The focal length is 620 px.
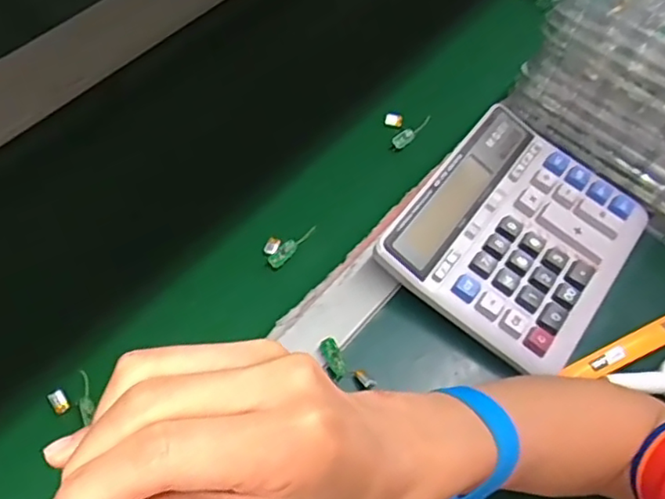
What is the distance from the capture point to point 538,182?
504 mm

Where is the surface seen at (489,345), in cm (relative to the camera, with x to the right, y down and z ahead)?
(11.1, 6.8, 44.4)

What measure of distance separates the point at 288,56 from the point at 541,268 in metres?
0.817

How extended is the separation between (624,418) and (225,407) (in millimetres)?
255

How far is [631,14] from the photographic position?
0.458 meters

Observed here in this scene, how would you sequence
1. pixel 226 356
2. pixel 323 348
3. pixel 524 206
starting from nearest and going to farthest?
pixel 226 356 → pixel 323 348 → pixel 524 206

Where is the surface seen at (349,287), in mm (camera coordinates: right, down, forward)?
(13, 30, 474)

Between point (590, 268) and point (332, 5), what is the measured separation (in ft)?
2.686

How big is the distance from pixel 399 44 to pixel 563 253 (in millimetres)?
673

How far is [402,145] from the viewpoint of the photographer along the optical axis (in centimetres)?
56.5

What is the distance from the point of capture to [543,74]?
515 mm

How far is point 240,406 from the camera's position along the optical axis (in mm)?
184

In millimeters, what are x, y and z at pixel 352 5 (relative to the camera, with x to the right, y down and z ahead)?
(34, -442, 1129)

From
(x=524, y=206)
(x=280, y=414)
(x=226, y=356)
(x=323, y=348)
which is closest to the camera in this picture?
(x=280, y=414)

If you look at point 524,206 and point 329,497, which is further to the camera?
point 524,206

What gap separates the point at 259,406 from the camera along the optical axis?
0.604 feet

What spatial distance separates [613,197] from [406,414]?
1.119 ft

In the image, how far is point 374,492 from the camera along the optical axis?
0.208 m

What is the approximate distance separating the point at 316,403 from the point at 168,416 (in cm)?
4.4

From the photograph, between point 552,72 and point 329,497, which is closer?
point 329,497

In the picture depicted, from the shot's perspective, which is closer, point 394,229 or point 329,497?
point 329,497

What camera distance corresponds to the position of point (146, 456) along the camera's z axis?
16.9 centimetres

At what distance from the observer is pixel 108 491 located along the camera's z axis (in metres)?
0.168
